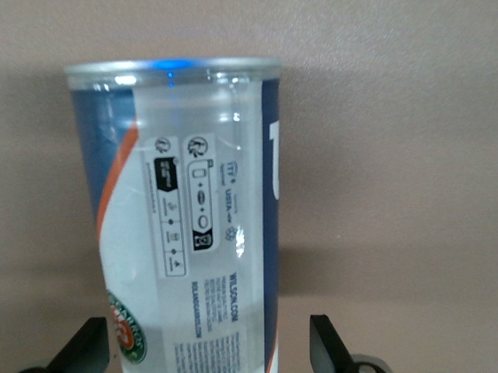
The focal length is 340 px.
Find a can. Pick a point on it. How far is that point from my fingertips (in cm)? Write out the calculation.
Where the fingertips would meet: pixel (209, 321), depth ≈ 16.4 cm
Can: pixel (191, 249), depth ≈ 10.8 cm
Ahead = object depth − fingertip depth = 10.8 − 16.4 = -5.6 cm
Right of the fingertips ≈ -0.2 cm
Down from the fingertips ≈ -4.3 cm
Distance = √(ahead² + right² + down²) = √((-5.6)² + (-0.2)² + (-4.3)²) = 7.1 cm
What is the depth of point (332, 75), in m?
0.152
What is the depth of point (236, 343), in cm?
12.3
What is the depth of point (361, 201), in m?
0.171
